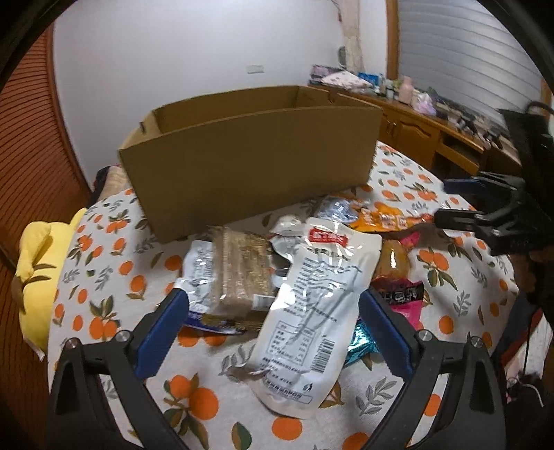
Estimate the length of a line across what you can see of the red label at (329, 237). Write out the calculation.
Real size ~ 3.7 cm
Endpoints: (308, 234), (347, 240)
Apparent size = sqrt((347 - 308)**2 + (240 - 234)**2) = 39 px
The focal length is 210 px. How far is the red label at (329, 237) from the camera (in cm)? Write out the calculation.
Distance from the camera = focal length * real size / apparent size = 210 * 3.7 / 39 = 19.9 cm
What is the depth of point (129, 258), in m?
0.21
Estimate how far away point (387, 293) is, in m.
0.15
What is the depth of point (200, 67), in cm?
139.4
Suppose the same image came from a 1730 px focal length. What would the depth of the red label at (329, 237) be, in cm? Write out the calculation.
Distance from the camera = focal length * real size / apparent size = 1730 * 3.7 / 39 = 164.1 cm
